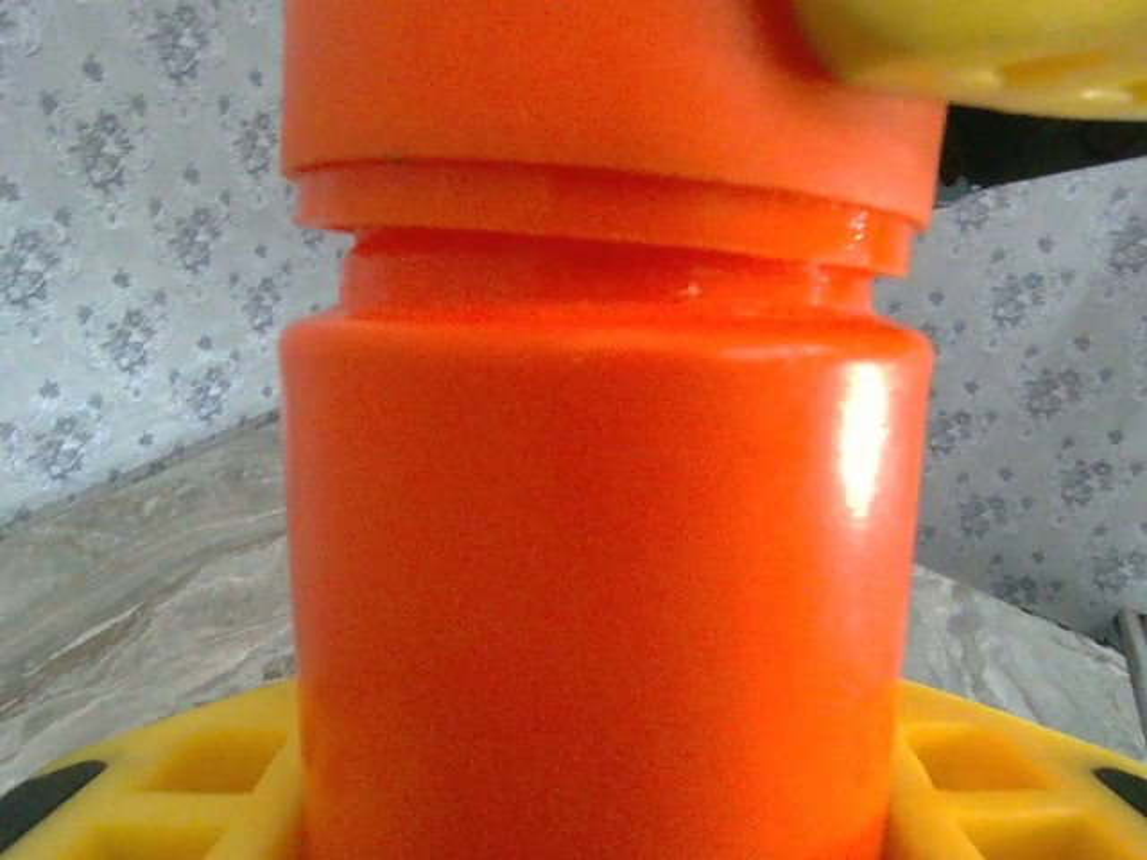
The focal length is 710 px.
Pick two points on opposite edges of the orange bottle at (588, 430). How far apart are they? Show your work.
Real size ≈ 4.8 cm
Endpoints: (285, 430), (922, 430)
Size in the image = 922 − 285 = 637 px
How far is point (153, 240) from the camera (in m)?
0.488
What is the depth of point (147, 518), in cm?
48.9
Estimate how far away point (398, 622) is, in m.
0.049
